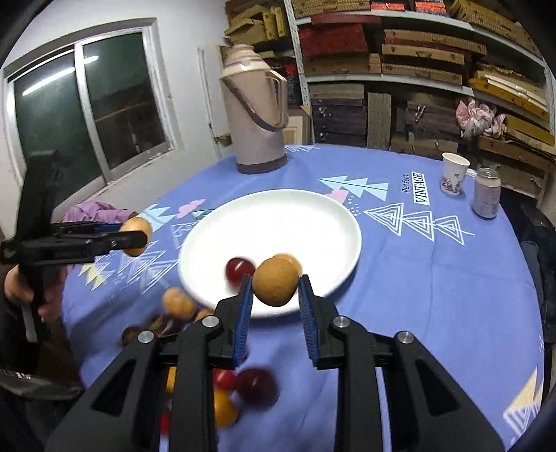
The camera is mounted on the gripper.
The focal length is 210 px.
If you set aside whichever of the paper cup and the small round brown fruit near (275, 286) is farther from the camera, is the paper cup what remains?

no

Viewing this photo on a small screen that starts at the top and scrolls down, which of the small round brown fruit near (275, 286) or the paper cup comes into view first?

the paper cup

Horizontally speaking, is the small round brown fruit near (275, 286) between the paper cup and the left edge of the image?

yes

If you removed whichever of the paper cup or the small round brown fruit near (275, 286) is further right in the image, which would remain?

the small round brown fruit

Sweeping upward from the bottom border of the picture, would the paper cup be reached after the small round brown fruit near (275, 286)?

yes

